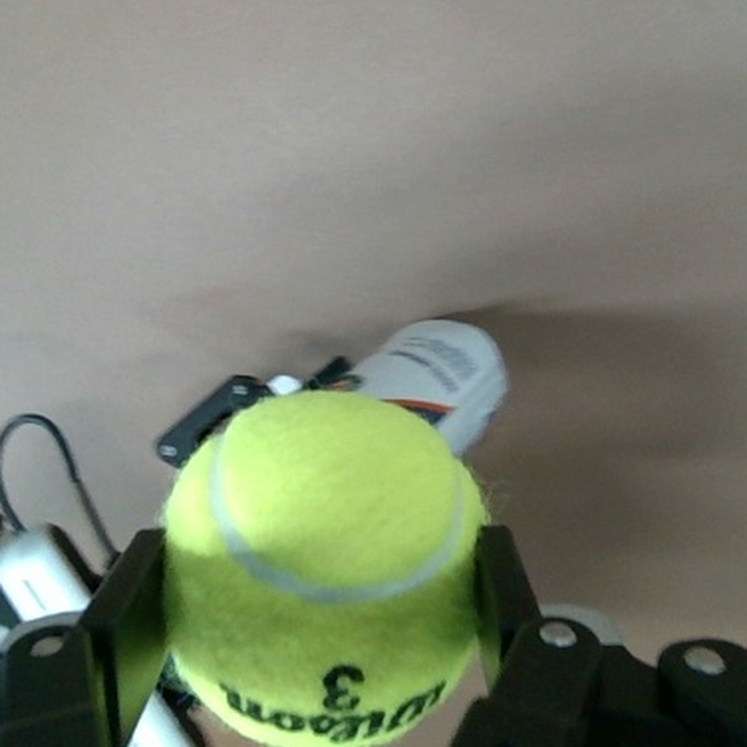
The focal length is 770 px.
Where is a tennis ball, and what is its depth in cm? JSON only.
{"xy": [322, 519], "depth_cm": 12.8}
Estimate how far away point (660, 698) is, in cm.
10.4
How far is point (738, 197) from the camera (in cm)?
36.2
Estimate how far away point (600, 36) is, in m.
0.37
